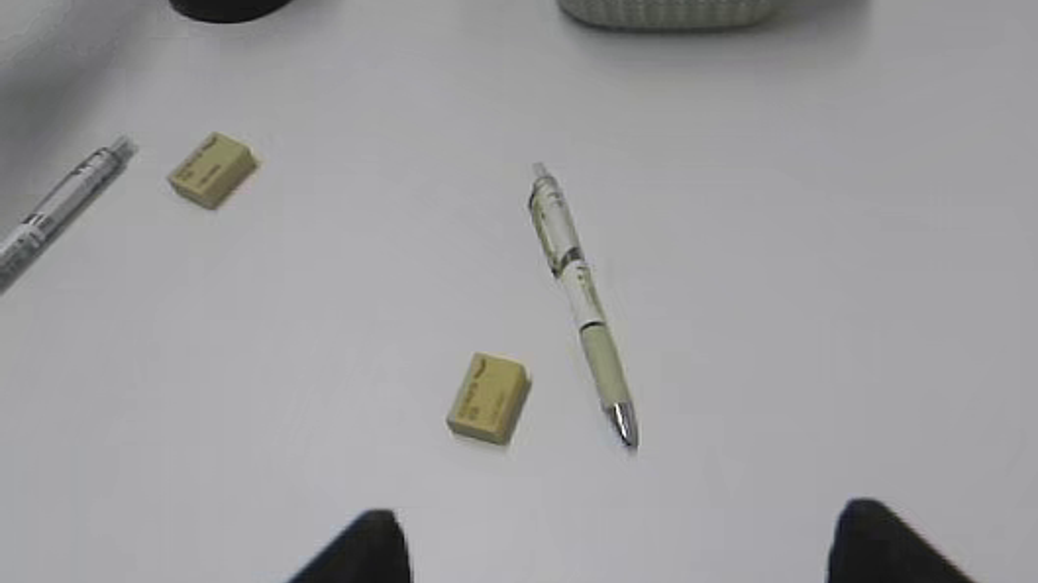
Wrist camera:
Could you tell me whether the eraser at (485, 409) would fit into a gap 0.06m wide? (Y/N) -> Y.
